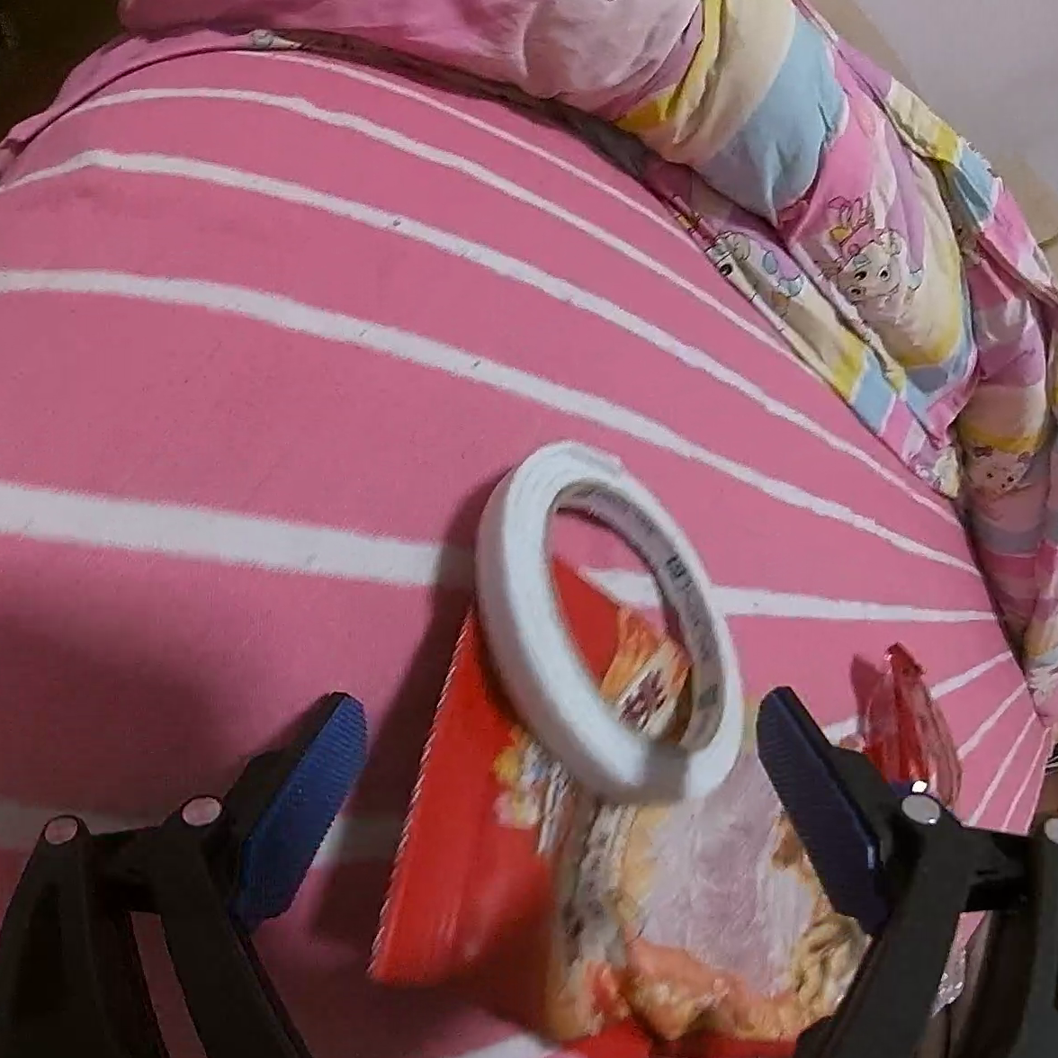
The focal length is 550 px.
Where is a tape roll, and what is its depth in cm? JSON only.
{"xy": [558, 699], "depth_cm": 10.9}
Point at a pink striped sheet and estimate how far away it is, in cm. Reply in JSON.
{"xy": [128, 528], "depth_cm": 9.2}
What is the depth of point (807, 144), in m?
0.285
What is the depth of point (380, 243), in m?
0.163
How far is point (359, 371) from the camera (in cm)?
14.2
